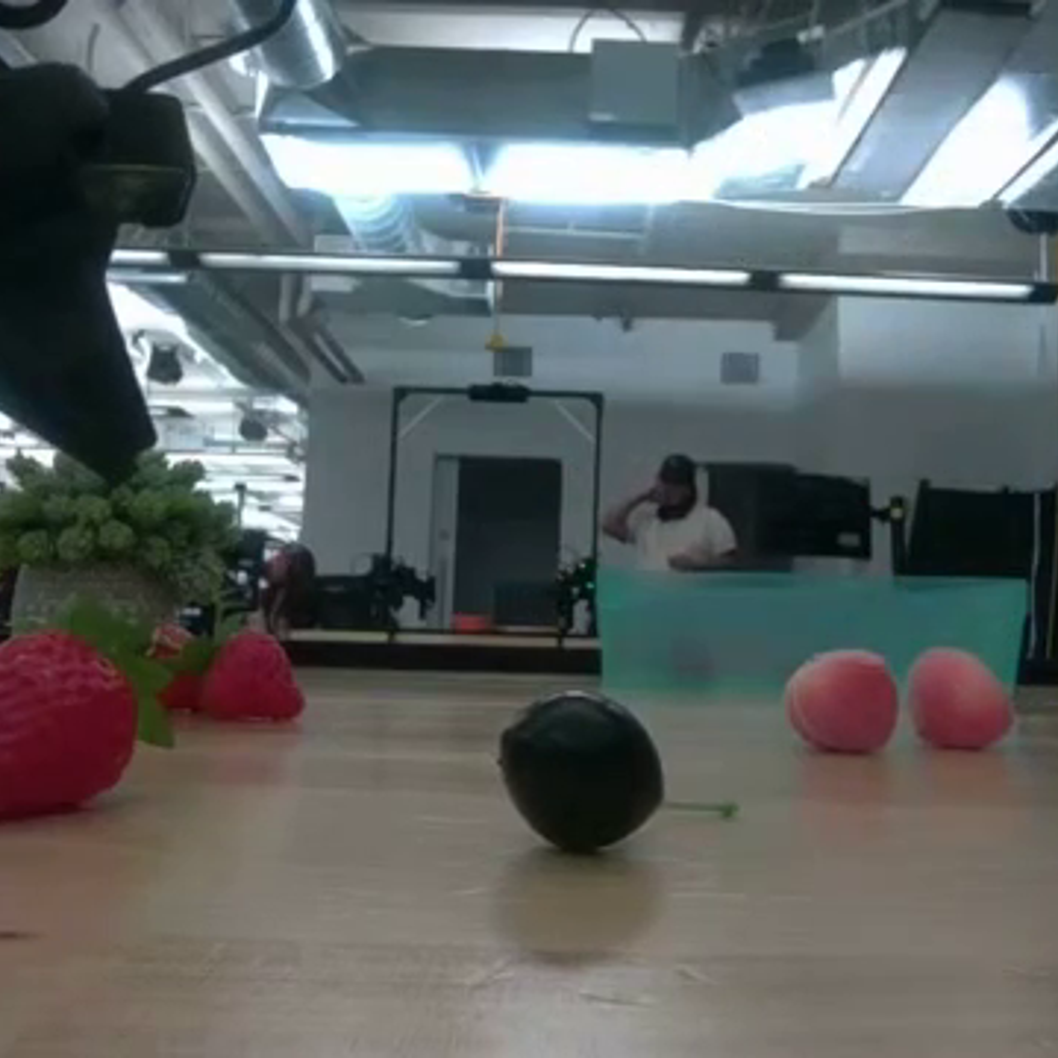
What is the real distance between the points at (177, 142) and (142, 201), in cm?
3.2
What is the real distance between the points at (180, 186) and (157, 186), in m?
0.009
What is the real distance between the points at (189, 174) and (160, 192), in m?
0.021
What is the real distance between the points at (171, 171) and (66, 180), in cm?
5.6
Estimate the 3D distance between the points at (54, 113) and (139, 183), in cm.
9.7
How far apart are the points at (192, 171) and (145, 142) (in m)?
0.018
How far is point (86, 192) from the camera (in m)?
0.361
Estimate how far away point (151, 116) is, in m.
0.355
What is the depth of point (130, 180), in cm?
36.1
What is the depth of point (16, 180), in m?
0.287
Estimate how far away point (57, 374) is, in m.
0.315
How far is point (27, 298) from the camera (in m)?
0.314
